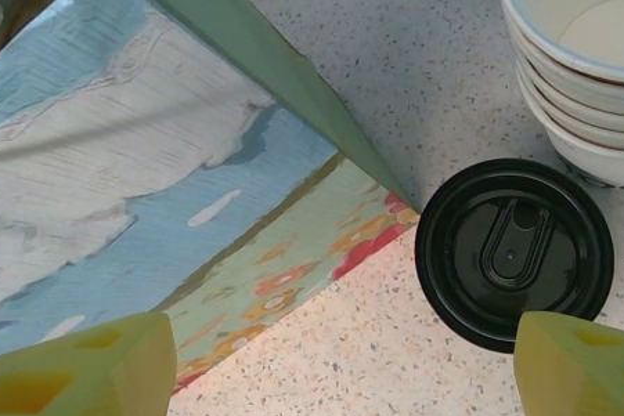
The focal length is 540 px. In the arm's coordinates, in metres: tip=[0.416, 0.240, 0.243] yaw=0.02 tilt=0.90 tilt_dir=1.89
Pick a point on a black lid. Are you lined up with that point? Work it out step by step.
Black lid: at (514, 252)
Where the gripper would land if it went straight down: (482, 349)
Error right in the picture ≈ 0.019 m
Error up in the picture ≈ 0.045 m
Picture right, in the arm's axes = (cos(yaw), sin(yaw)) = (cos(0.02), sin(0.02)) = (1.000, 0.020)
Picture up, in the arm's axes = (-sin(yaw), cos(yaw)) = (-0.020, 1.000)
Move = error right × picture right + error up × picture up = 0.019 × (1.000, 0.020) + 0.045 × (-0.020, 1.000) = (0.018, 0.045) m
Goal = tip + move = (0.416, 0.240) + (0.018, 0.045) = (0.434, 0.285) m
Distance to move = √(0.018² + 0.045²) = 0.048 m
Lined up (within 0.02 m)? 0.048 ≥ 0.02, so no
